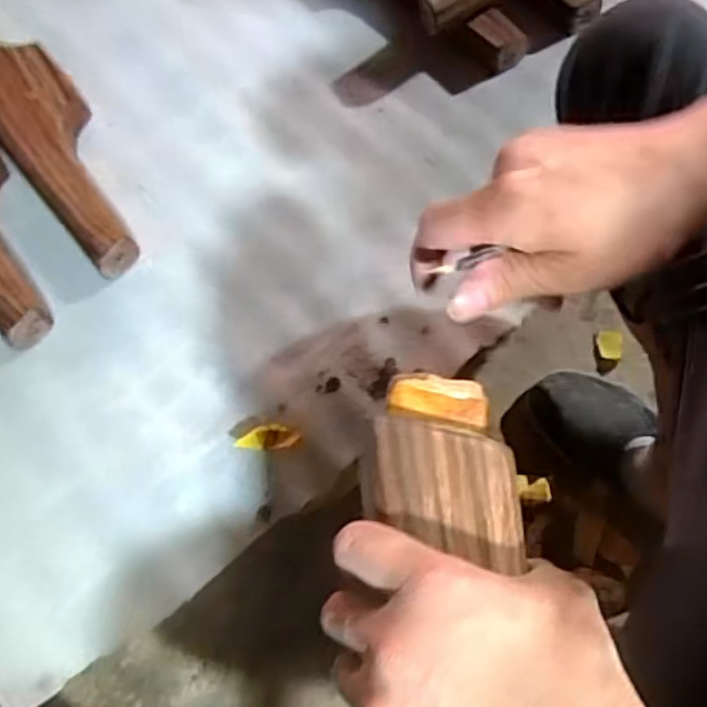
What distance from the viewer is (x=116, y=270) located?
754mm

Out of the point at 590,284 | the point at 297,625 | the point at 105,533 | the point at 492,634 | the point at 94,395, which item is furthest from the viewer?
the point at 297,625

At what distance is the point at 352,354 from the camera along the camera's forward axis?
681mm

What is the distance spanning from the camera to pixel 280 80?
0.826 meters

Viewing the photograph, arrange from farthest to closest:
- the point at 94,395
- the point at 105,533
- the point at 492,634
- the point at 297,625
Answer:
the point at 297,625 > the point at 94,395 > the point at 105,533 > the point at 492,634

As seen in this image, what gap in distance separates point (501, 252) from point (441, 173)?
18.77 inches

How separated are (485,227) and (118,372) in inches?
19.32

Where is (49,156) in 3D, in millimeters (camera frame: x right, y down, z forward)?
(-297, -193, 796)

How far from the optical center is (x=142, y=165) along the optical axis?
0.827 m

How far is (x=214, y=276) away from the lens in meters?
0.742

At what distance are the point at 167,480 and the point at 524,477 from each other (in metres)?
0.352

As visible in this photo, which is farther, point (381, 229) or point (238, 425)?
point (381, 229)

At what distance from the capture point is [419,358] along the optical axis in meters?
0.679

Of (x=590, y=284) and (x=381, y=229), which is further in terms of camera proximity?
(x=381, y=229)

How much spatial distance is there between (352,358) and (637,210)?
1.334 feet

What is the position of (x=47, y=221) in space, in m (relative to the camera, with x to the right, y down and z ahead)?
(-0.302, -0.130, 0.800)

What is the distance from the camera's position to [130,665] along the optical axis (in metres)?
0.763

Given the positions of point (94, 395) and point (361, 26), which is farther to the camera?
point (361, 26)

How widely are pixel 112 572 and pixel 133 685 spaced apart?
0.195 meters

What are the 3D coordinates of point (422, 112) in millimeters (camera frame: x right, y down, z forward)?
(77, -254, 800)

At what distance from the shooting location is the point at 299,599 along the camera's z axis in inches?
31.36

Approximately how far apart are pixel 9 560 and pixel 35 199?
37.1 cm

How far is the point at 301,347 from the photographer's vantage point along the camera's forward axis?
0.690 metres
